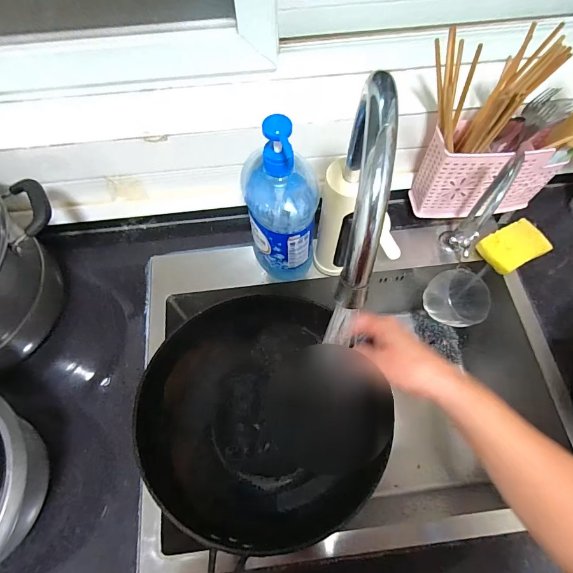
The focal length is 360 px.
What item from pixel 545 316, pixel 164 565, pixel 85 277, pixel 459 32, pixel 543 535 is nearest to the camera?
pixel 543 535

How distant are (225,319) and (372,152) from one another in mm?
395

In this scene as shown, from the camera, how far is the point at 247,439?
1.763 ft

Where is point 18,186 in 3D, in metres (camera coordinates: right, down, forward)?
(-0.352, -0.132, 0.477)

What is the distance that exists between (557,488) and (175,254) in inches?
21.36

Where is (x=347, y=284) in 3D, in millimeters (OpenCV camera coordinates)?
(46, -1, 275)

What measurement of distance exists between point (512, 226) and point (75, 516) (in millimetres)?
757

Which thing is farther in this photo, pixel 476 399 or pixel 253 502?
pixel 253 502

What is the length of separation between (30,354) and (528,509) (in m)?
0.63

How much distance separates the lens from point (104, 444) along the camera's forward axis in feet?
1.64

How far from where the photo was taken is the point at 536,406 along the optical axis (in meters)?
0.53

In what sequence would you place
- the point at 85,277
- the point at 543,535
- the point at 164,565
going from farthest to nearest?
the point at 85,277, the point at 164,565, the point at 543,535

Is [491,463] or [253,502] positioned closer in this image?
[491,463]

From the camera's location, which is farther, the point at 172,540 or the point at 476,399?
the point at 172,540

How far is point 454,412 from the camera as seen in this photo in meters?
0.33

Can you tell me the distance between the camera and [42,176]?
0.53 metres

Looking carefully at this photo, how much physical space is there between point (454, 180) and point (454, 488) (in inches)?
17.93

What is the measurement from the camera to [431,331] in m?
0.72

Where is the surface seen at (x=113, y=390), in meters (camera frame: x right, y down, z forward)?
(-0.250, 0.150, 0.524)

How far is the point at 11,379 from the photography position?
1.727 feet

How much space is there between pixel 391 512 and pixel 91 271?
60.4cm

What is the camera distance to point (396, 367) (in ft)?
1.20

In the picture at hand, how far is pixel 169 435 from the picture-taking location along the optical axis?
493 mm
